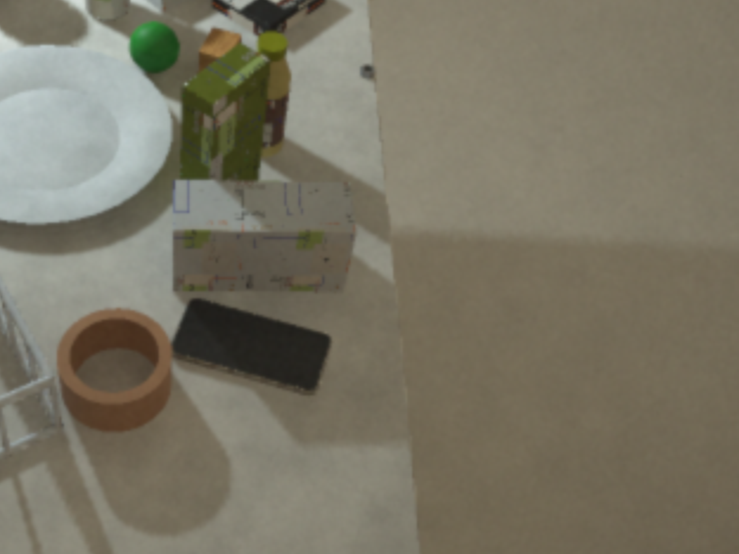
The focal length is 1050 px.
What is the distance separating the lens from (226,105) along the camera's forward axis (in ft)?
3.08

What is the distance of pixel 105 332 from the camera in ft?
3.04

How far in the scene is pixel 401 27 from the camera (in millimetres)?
2568

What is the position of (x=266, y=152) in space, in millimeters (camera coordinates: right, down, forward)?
(-111, -133, 1120)

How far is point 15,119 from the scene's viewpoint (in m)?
1.10

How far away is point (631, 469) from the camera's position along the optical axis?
1.90 metres

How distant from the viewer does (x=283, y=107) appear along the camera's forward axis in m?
1.08

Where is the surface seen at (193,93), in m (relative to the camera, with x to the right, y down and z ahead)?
(-0.157, -0.163, 0.923)

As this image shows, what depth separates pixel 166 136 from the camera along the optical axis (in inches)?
43.24

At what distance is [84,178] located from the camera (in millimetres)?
1063

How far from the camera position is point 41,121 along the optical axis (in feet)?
3.62
